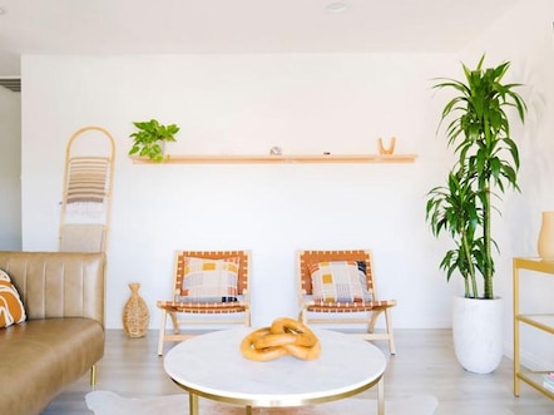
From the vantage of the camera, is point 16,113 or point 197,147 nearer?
point 197,147

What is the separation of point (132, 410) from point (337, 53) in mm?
3228

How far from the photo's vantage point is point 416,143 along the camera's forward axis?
3794 mm

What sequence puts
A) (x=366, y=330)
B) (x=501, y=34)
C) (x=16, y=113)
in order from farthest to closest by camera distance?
1. (x=16, y=113)
2. (x=366, y=330)
3. (x=501, y=34)

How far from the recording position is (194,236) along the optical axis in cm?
385

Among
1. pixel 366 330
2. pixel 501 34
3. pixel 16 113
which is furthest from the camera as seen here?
pixel 16 113

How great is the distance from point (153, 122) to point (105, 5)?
0.86 metres

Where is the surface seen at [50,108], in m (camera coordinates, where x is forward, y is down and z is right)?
(4.05, -0.88, -2.04)

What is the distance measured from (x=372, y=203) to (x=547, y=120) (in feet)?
5.17

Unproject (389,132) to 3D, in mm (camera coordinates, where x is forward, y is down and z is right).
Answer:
(3814, -671, 1020)

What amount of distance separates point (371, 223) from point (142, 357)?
2.18m

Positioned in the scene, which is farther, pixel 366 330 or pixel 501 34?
pixel 366 330

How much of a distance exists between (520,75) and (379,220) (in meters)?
1.56

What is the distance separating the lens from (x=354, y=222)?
379 centimetres

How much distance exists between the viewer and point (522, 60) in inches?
109

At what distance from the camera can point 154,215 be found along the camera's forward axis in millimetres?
3895

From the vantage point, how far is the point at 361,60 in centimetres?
385

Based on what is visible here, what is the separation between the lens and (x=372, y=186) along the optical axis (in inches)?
149

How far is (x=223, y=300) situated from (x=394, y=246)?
5.21 feet

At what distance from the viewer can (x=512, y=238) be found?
9.41 ft

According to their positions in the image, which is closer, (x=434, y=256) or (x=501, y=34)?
(x=501, y=34)

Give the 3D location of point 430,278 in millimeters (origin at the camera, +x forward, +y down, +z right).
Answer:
(3706, 651, 1397)

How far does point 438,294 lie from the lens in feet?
12.1
